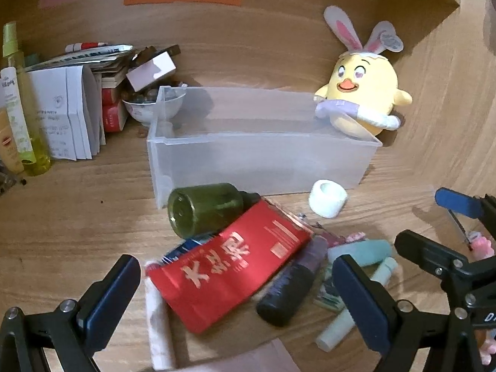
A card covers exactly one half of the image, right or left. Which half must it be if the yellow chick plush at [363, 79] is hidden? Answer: Right.
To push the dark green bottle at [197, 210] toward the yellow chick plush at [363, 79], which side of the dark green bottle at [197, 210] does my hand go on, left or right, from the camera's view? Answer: Left.
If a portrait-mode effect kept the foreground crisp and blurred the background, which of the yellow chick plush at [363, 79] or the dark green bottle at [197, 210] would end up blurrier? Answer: The yellow chick plush.
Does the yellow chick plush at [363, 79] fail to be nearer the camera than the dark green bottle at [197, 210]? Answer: Yes.
